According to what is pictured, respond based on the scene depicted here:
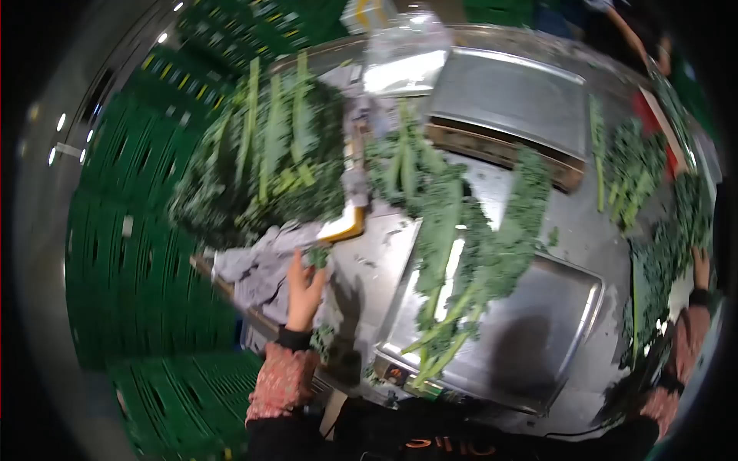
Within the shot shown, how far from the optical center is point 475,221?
306 millimetres

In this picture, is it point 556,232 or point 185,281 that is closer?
point 556,232

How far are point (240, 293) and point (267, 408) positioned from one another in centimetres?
52.1

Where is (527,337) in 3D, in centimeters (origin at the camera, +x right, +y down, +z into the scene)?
(24.1, 15.6, 28.2)

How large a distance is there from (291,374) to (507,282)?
0.326 meters

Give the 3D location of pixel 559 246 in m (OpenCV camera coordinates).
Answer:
(0.373, 0.021, 0.360)

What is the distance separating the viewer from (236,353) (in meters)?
1.624

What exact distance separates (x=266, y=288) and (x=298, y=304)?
12.28 inches

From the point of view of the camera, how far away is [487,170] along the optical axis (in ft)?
1.487

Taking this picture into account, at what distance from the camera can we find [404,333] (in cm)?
35.7

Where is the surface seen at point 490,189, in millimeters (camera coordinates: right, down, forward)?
(249, -98, 444)

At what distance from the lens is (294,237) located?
0.559 meters

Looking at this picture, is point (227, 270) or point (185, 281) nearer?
point (227, 270)

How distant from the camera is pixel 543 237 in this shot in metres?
0.372

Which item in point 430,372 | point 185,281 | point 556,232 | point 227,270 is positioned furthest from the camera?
point 185,281

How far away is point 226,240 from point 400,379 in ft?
2.001

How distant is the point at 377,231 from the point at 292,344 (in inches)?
11.97

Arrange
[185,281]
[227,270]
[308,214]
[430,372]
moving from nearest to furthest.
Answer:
[430,372] → [308,214] → [227,270] → [185,281]

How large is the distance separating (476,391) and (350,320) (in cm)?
31.9

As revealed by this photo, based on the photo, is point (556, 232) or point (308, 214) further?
point (308, 214)

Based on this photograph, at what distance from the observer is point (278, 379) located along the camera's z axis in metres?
0.284

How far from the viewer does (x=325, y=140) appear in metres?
0.472

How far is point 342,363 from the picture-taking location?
505 millimetres
